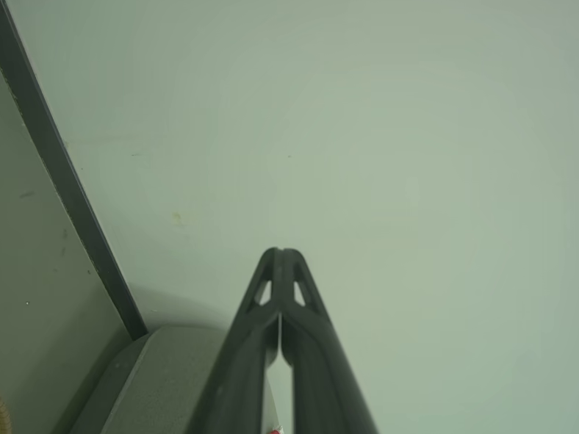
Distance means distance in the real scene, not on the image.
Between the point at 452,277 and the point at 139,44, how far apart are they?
0.657 meters

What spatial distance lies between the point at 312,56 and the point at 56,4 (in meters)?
0.365

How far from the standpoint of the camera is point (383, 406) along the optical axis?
86.8 centimetres

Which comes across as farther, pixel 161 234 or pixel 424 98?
pixel 161 234

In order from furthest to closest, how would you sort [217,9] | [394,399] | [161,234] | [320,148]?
[394,399]
[161,234]
[320,148]
[217,9]

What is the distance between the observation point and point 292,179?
60.2cm

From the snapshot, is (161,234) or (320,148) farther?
(161,234)

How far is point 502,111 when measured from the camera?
0.534m

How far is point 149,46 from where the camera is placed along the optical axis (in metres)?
0.518

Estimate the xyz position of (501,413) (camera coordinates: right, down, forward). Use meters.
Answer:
(0.509, 0.471, 0.815)

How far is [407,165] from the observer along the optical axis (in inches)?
22.88

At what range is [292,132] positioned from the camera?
56.6 centimetres

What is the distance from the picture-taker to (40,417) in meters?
0.557

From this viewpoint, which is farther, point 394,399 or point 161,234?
point 394,399

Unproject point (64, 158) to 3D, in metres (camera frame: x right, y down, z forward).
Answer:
(-0.387, -0.102, 0.607)

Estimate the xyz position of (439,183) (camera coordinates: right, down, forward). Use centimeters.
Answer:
(24.5, -5.3, 59.3)

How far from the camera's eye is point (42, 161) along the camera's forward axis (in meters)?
0.610

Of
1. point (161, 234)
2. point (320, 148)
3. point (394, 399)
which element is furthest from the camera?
point (394, 399)

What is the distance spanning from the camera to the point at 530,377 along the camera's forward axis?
0.747 meters

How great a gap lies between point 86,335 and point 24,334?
6.04 inches

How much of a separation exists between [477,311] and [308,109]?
1.713ft

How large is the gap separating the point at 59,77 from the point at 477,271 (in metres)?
0.782

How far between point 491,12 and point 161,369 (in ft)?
2.604
